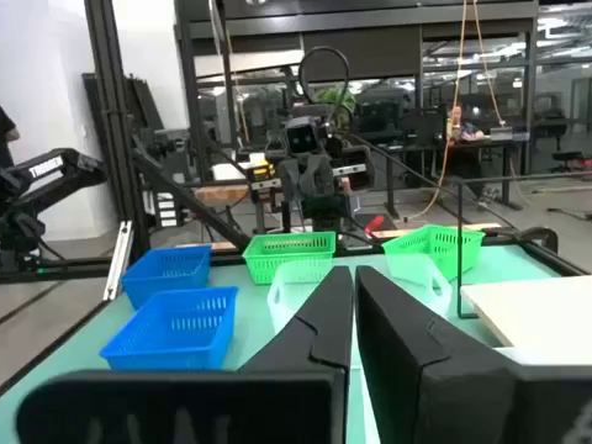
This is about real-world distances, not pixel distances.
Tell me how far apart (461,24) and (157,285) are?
15.339ft

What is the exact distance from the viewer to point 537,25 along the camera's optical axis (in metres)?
4.034

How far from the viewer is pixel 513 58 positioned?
4.145m

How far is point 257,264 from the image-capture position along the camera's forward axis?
0.663m

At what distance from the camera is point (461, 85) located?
424.3cm

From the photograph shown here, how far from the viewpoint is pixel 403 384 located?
67 millimetres

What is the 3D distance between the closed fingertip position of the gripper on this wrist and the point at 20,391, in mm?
485

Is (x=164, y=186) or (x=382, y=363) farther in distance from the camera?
(x=164, y=186)

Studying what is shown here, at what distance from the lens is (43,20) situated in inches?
136.18

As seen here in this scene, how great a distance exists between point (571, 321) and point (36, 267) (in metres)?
0.912

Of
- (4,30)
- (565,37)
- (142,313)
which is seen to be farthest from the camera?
(565,37)

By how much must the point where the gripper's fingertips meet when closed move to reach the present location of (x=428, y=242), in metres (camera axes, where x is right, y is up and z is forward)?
(0.224, -0.019, 0.609)

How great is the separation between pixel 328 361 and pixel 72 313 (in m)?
0.761

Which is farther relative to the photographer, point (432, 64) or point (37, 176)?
point (432, 64)

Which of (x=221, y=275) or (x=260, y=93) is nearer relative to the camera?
(x=221, y=275)

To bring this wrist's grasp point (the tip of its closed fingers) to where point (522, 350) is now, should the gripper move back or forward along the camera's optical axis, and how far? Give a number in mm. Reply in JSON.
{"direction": "forward", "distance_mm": 245}

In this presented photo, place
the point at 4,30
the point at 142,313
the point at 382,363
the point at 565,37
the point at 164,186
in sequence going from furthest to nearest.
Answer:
the point at 565,37, the point at 4,30, the point at 164,186, the point at 142,313, the point at 382,363

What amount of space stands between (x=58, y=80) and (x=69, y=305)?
352.4 centimetres

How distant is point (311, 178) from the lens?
1.828 ft

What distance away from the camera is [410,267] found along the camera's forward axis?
0.622 metres

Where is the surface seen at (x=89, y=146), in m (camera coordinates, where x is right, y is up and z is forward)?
(-1.893, 0.699, 3.799)

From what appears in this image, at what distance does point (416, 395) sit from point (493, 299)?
0.449 m

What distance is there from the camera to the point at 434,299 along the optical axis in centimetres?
55.1

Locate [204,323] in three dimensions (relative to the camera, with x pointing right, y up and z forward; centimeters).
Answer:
(-12.0, -13.4, 53.7)

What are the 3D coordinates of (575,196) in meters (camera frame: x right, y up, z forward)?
(3.137, 0.285, 4.279)

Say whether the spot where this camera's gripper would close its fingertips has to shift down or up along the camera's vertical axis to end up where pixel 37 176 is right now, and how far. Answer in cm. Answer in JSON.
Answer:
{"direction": "up", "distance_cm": 11.0}

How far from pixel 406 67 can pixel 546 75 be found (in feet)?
4.926
